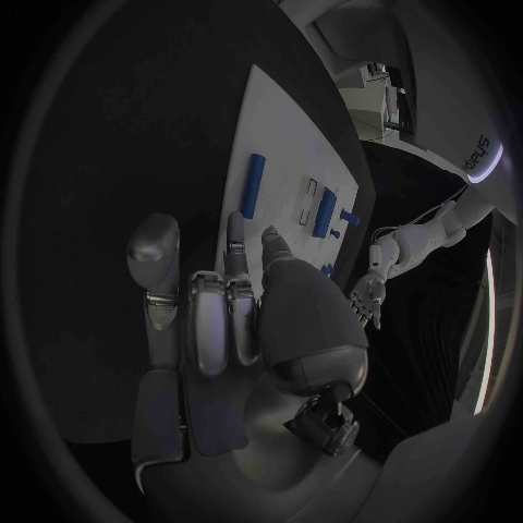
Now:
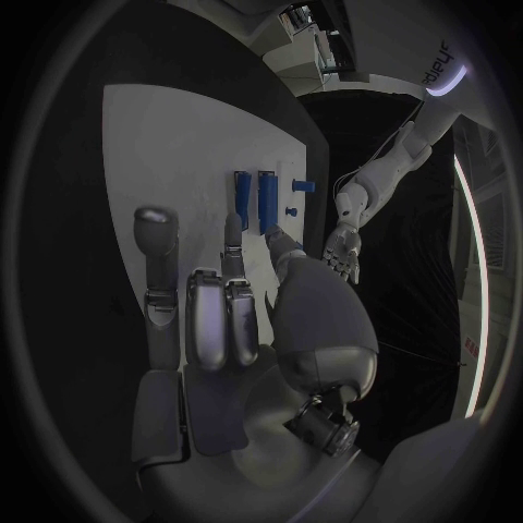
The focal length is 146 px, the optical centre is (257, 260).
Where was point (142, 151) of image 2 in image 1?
[261, 125]
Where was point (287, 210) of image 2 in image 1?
[331, 231]
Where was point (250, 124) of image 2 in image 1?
[325, 148]
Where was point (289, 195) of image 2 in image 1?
[336, 220]
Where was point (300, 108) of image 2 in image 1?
[360, 150]
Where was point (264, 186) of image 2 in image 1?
[325, 201]
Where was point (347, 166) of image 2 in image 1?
[387, 222]
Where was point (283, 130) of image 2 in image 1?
[346, 164]
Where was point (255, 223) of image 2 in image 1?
[310, 224]
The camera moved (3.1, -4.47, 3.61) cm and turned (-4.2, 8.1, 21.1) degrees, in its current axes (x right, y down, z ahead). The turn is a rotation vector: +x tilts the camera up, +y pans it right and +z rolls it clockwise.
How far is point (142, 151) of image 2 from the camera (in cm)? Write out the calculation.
In image 1: (261, 125)
Lens distortion: too large to triangulate
Depth by eye ≈ 7.7 cm
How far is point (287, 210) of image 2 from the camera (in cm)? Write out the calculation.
In image 1: (331, 231)
Lens distortion: too large to triangulate
Depth by eye ≈ 26.6 cm
